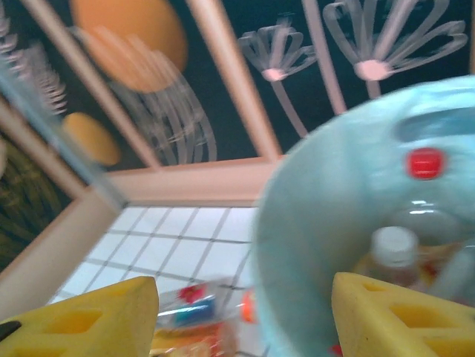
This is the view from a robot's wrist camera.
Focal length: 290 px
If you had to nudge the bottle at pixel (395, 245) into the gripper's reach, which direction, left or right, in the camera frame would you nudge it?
left

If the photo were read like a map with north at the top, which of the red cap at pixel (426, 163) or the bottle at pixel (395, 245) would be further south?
the bottle

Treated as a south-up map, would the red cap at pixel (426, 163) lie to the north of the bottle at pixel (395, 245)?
no

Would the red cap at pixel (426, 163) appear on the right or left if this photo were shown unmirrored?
right

